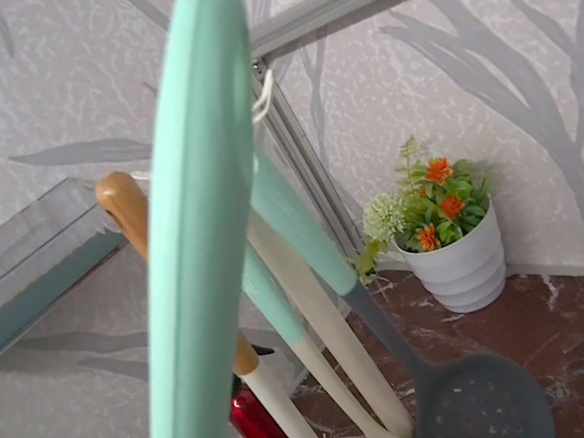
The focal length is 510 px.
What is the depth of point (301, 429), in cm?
31.6
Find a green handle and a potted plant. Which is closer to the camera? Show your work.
Green handle: pixel (293, 221), depth ≈ 25.9 cm
Potted plant: pixel (433, 218), depth ≈ 61.4 cm
Comparison: 25.9 < 61.4
Closer: green handle
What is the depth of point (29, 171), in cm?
58.8
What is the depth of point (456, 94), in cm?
60.5
